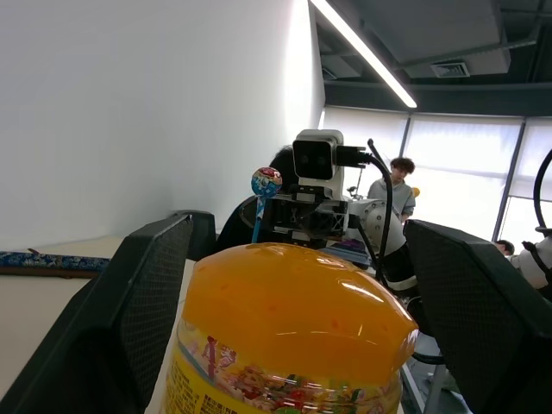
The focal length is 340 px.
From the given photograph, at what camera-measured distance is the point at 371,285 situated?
0.188m

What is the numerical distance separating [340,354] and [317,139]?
0.216 meters

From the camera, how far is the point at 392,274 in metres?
0.408

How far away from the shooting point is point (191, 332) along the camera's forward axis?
0.168m

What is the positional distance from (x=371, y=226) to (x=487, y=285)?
354 mm

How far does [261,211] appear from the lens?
1.049 ft

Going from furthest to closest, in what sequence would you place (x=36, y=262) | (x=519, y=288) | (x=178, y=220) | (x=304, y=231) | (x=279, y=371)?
(x=36, y=262) > (x=304, y=231) > (x=279, y=371) > (x=178, y=220) > (x=519, y=288)

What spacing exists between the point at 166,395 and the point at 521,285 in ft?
0.575

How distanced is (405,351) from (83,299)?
6.09 inches

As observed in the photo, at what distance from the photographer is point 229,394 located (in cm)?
15.1

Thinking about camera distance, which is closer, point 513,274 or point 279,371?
point 513,274

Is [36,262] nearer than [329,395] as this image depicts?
No

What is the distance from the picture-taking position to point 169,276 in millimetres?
83

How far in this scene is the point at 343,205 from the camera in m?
0.338

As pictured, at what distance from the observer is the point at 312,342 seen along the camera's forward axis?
0.489 feet

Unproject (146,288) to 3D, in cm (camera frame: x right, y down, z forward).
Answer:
(-2.6, 1.6, 6.7)

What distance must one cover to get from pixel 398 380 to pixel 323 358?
4.7cm

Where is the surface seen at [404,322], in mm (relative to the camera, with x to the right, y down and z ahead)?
(66, 58, 174)

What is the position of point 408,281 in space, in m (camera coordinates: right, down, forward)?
(0.158, 0.086, 0.405)

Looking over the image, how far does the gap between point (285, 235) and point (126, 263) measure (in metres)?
0.274

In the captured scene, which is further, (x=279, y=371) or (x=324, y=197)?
(x=324, y=197)

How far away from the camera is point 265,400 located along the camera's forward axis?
148 mm

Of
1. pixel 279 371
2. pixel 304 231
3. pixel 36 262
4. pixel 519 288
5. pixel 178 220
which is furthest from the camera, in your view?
pixel 36 262
